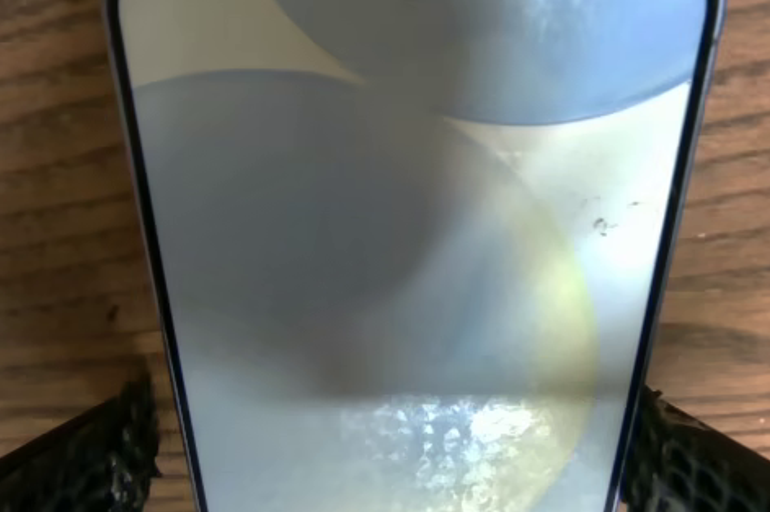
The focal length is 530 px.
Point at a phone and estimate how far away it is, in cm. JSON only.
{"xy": [411, 101], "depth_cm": 6.8}
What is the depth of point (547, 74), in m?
0.067
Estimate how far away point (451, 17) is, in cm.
6.4
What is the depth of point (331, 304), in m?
0.079
